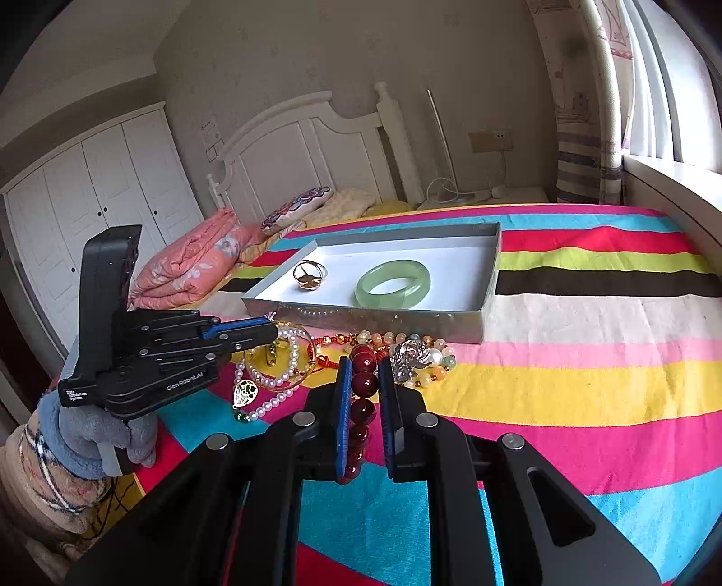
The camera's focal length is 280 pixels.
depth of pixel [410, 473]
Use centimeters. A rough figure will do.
Approximately 6 centimeters.

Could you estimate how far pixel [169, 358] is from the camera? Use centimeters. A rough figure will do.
I'd estimate 14 centimeters.

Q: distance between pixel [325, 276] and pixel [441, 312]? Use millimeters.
About 219 millimeters, straight-line.

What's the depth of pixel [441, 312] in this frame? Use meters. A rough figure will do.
Looks like 0.19 meters.

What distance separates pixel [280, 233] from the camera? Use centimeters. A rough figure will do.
It's roughly 115 centimeters from the lens.

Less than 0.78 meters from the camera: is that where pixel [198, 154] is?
No.

